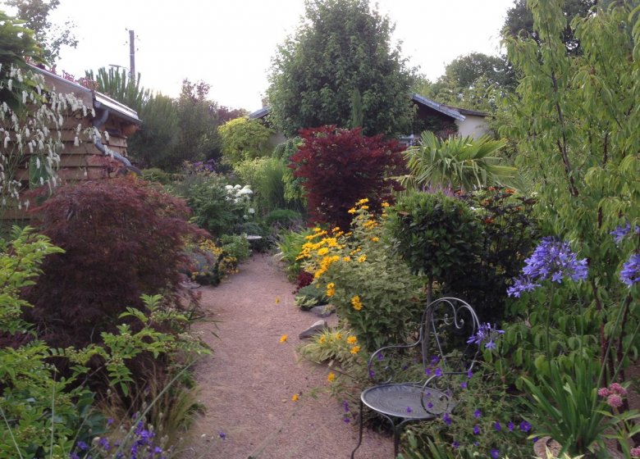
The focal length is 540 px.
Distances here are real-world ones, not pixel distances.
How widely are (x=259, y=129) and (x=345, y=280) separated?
603 inches

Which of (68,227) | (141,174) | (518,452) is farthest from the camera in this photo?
(141,174)

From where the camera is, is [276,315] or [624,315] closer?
[624,315]

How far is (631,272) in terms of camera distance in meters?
2.50

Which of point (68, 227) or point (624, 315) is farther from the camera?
point (68, 227)

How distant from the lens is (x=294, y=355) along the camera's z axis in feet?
17.3

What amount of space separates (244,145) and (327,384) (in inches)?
608

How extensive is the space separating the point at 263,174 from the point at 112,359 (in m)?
10.9

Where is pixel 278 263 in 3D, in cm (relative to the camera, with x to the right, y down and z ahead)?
(-71, 59, 933)

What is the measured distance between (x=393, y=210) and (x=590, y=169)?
1911 millimetres

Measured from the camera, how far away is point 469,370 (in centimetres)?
343

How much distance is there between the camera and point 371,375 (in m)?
3.95

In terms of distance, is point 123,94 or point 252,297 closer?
point 252,297

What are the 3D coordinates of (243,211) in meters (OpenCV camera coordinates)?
(-1.57, -0.38, 11.09)

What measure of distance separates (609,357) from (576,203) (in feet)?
3.30

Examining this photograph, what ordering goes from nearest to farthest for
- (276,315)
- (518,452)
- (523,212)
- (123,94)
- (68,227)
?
(518,452) → (68,227) → (523,212) → (276,315) → (123,94)

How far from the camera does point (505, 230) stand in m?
4.57

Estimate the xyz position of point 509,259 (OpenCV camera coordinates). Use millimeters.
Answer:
(1592, 251, 4543)

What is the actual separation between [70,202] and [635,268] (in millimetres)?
3463

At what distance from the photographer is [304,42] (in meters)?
16.3

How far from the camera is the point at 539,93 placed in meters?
3.22

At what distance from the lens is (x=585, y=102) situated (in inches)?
115

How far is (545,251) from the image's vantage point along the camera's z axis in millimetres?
2773
